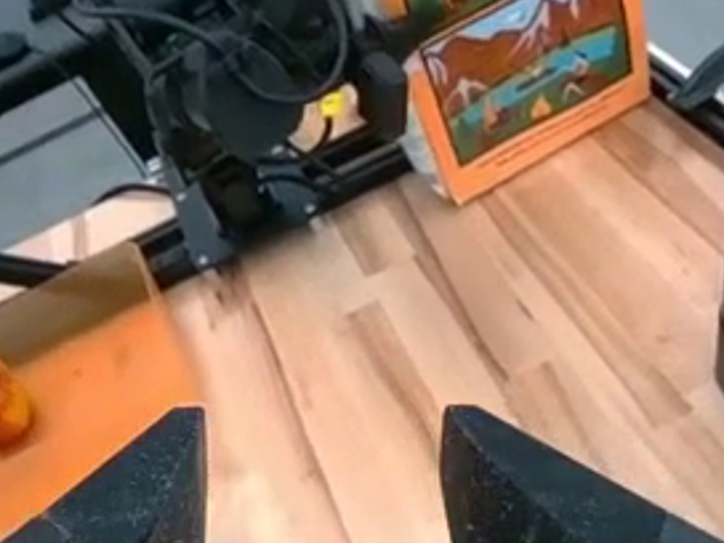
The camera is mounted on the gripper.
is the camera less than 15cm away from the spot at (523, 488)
yes
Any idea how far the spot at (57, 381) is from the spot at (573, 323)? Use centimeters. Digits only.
44.2
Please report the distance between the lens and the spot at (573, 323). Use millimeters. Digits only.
642
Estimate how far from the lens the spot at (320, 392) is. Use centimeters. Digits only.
66.0
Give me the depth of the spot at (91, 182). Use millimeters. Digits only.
2543
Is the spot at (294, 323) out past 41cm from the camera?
yes
